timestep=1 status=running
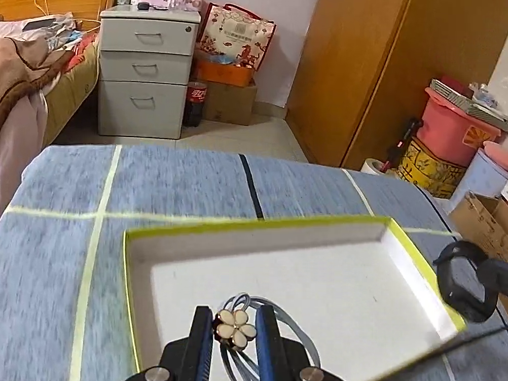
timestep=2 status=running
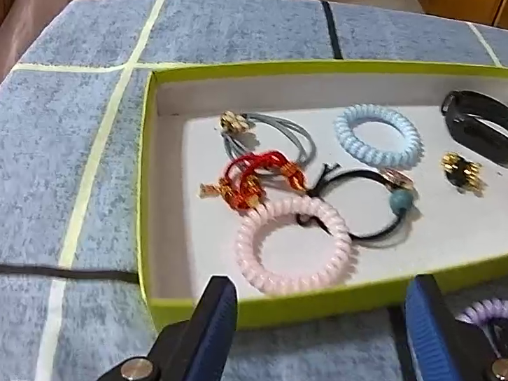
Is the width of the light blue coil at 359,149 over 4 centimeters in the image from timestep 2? Yes.
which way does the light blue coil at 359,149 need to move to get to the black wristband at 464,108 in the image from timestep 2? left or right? right
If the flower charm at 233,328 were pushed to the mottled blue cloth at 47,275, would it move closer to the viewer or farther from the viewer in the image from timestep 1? farther
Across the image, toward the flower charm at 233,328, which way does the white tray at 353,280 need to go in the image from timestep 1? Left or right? left
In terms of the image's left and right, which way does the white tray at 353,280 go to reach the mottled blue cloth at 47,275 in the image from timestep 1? left
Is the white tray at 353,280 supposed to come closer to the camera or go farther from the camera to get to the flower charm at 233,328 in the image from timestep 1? closer
